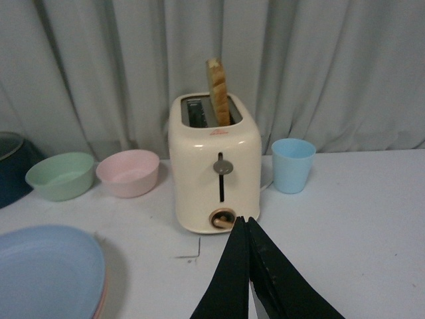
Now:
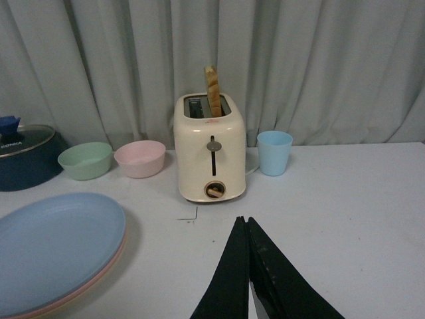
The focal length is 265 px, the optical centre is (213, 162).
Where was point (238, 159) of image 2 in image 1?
[252, 180]
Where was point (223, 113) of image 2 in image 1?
[232, 121]
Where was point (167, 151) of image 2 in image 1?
[161, 161]
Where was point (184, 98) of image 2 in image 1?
[182, 100]
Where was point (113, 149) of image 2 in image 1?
[97, 160]
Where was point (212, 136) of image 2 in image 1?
[219, 153]
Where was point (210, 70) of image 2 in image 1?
[215, 64]
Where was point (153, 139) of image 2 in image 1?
[144, 148]
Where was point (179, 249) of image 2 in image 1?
[178, 305]
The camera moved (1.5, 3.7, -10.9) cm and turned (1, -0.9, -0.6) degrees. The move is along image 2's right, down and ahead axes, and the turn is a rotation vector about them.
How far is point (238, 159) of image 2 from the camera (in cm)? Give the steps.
Match in image 1: (252, 180)
Lens distortion: small
Without the rotation = (252, 180) rotated by (-1, 0.9, 0.6) degrees = (256, 185)
Disparity in y = 185 − 159 = 26 px
Pixels from centre = 185 − 162 = 23 px
Depth = (focal length × move down − pixels from centre × move ahead) ÷ disparity = (265 × 3.7 − 23 × (-10.9)) ÷ 26 = (980.5 − (-250.7)) ÷ 26 = 1231.2 ÷ 26 = 47.4 cm
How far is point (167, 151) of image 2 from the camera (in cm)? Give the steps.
Match in image 1: (161, 161)
Lens distortion: small
Without the rotation = (161, 161) rotated by (-1, 0.9, 0.6) degrees = (165, 165)
Disparity in y = 165 − 151 = 14 px
Pixels from centre = 165 − 162 = 3 px
Depth = (focal length × move down − pixels from centre × move ahead) ÷ disparity = (265 × 3.7 − 3 × (-10.9)) ÷ 14 = (980.5 − (-32.7)) ÷ 14 = 1013.2 ÷ 14 = 72.4 cm
